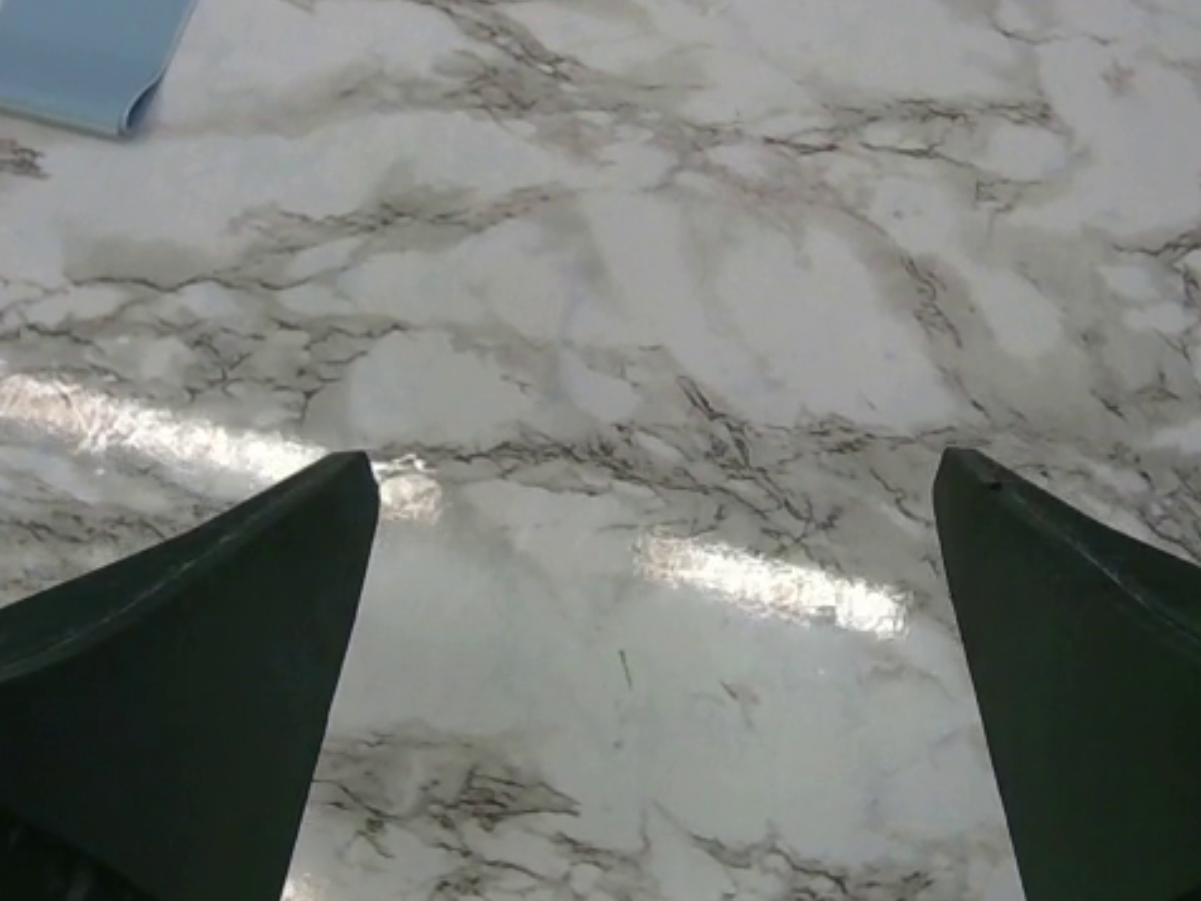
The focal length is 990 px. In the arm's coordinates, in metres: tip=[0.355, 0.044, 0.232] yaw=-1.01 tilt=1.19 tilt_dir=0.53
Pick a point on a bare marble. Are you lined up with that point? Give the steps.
Bare marble: pixel (687, 129)
Where the gripper would land if lowered straight down: (619, 585)
Gap right in the image ~ 0.025 m
Gap up in the image ~ 0.181 m
Image right, in the arm's axes = (cos(yaw), sin(yaw)) = (cos(-1.01), sin(-1.01)) = (0.532, -0.847)
Image up, in the arm's axes = (-sin(yaw), cos(yaw)) = (0.847, 0.532)
Move = gap right * image right + gap up * image up = 0.025 * (0.532, -0.847) + 0.181 * (0.847, 0.532) = (0.167, 0.075) m
Goal = tip + move = (0.355, 0.044) + (0.167, 0.075) = (0.522, 0.119) m
Distance to move = sqrt(0.167**2 + 0.075**2) = 0.183 m
Lined up (within 0.02 m)? 0.183 >= 0.02, so no
